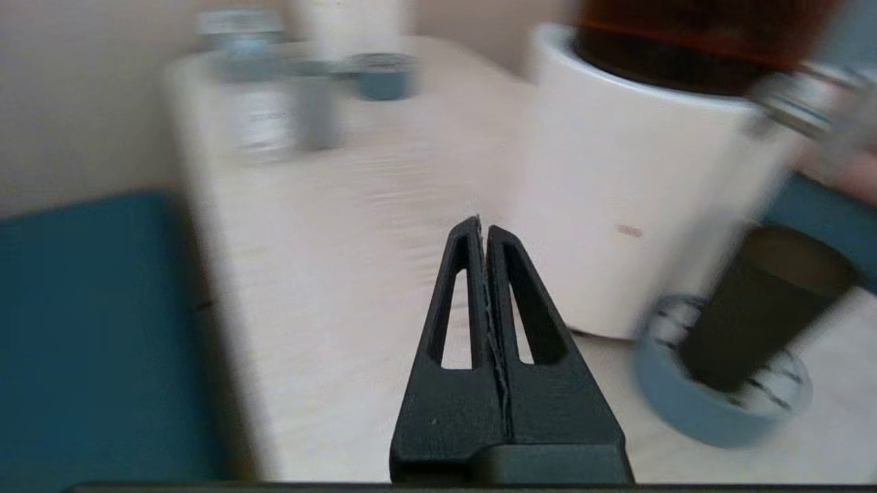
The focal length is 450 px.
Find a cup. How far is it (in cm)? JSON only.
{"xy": [754, 315], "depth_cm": 30.9}
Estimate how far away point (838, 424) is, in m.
0.39
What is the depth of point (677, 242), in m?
0.35
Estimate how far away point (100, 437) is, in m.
0.65
